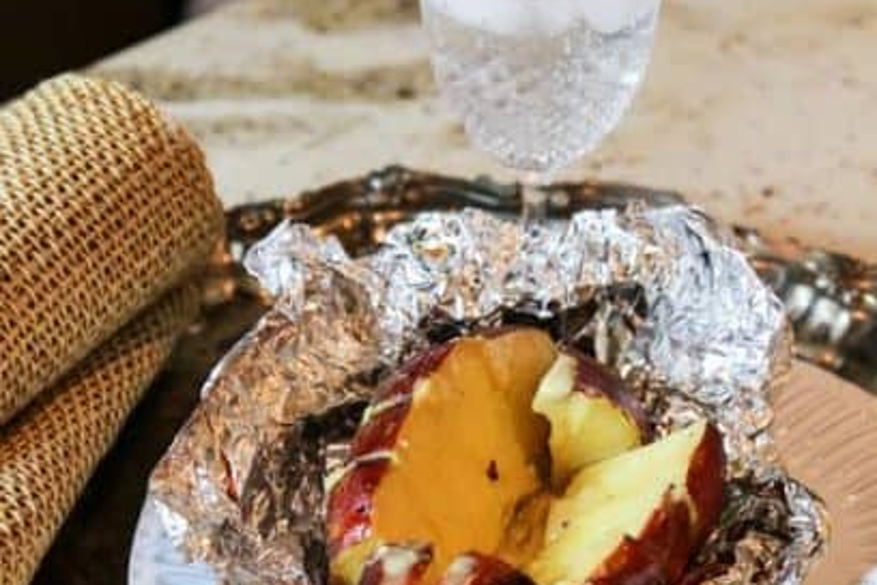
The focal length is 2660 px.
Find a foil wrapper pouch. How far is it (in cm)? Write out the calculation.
Pixel: (448, 291)
Opposite edges: (177, 446), (770, 446)
Span in pixels = 770 - 177 = 593 px
Real span ~ 19.2 cm
Distance from the camera = focal length * real span / span in pixels = 2660 * 19.2 / 593 = 86.1 cm
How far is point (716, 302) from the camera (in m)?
0.886
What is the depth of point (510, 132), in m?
0.963
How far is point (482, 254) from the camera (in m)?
0.900
